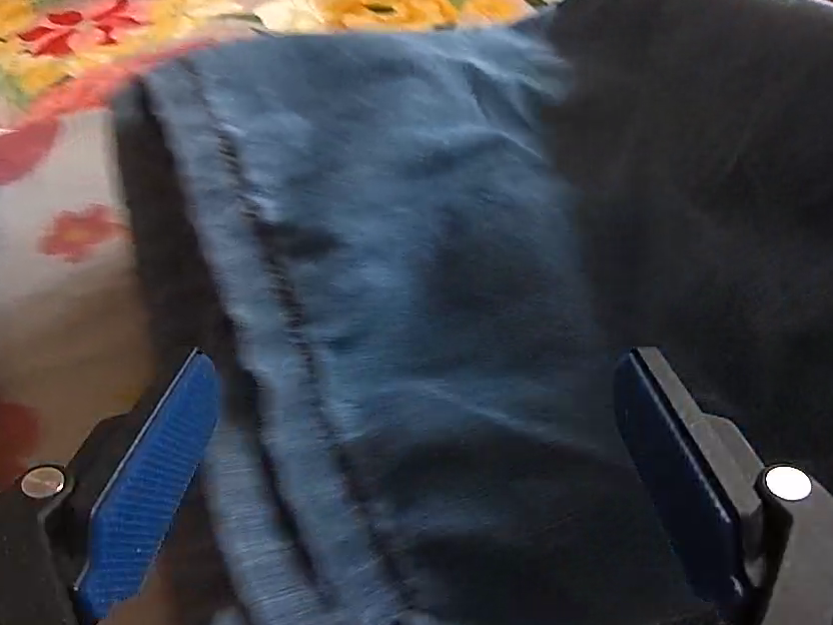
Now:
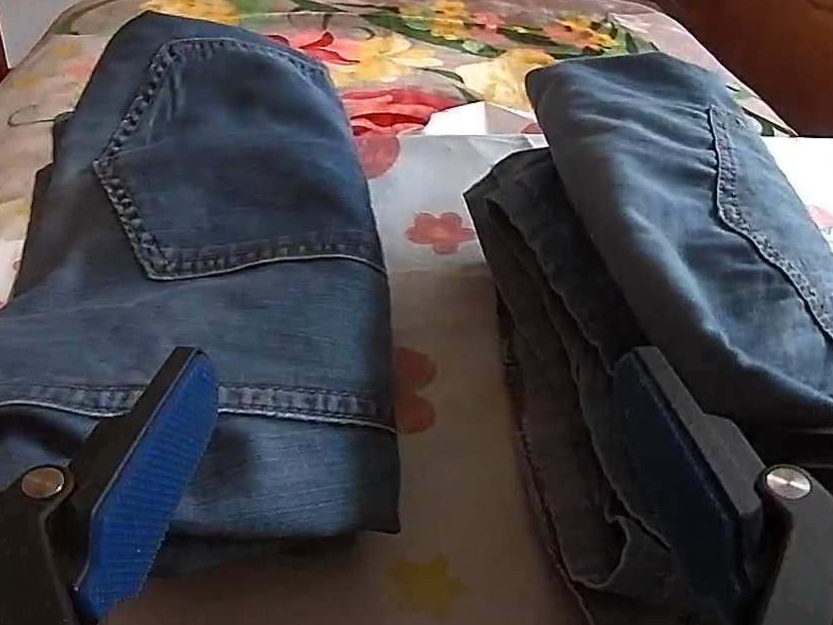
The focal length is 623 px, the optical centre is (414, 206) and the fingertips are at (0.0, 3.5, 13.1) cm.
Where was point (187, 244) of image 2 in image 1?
out of view
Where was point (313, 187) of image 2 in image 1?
out of view
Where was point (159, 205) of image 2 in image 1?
out of view
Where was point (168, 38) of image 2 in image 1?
out of view
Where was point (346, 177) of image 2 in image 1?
out of view
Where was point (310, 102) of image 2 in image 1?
out of view
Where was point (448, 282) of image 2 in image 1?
[75, 303]
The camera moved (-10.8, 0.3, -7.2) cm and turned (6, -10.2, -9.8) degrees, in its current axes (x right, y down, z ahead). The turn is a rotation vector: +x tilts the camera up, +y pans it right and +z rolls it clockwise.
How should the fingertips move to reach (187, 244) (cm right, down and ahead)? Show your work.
In image 1: out of view, so can't triangulate
Depth ≈ 23.0 cm
Right of the camera ≈ -8.8 cm
Down from the camera ≈ 1.5 cm
From the fingertips = (right, down, depth) − fingertips = (-8.8, 1.5, 23.0) − (0.0, 3.5, 13.1) = (-8.8, -2.0, 9.9) cm
If I closed now, would that point be between the fingertips? no
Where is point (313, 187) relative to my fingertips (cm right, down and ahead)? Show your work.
In image 1: out of view, so can't triangulate
Depth ≈ 25.1 cm
Right of the camera = (x − centre x) × depth / focal length = (313 − 414) × 25.1 / 623 = -4.1 cm
Down from the camera = (y − centre y) × depth / focal length = (187 − 206) × 25.1 / 623 = -0.8 cm
From the fingertips = (right, down, depth) − fingertips = (-4.1, -0.8, 25.1) − (0.0, 3.5, 13.1) = (-4.1, -4.3, 12.0) cm
If I closed now, would that point be between the fingertips? no
